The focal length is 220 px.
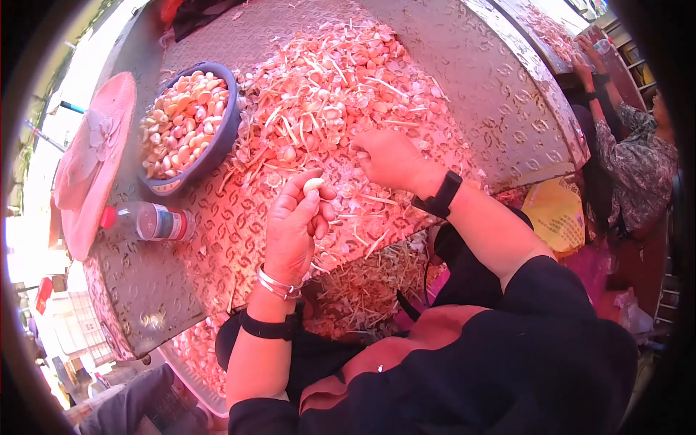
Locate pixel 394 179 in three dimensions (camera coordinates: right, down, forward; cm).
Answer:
(6.3, -6.2, 28.4)

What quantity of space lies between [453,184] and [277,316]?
0.269 metres

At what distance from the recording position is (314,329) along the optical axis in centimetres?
71.2

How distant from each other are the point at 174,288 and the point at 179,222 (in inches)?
5.27

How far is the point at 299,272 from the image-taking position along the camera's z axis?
262 mm

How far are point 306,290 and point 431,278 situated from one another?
1.402ft

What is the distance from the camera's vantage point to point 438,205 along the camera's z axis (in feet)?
0.897

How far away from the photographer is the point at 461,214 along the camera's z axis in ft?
0.843

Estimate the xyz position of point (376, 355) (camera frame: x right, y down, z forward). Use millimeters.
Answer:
(45, 193, 290)

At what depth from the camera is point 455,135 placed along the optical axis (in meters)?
0.391

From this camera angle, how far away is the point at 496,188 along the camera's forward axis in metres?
0.357

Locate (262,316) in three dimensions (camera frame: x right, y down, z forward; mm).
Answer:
(-100, 108, 237)

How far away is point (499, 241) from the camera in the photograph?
243 millimetres

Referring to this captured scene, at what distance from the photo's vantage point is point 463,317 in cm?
22.8

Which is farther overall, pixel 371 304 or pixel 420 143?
pixel 371 304

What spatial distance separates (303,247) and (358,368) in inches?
7.73

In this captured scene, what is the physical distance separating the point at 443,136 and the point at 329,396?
0.492 m

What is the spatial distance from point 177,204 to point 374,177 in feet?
1.386

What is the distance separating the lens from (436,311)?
11.28 inches
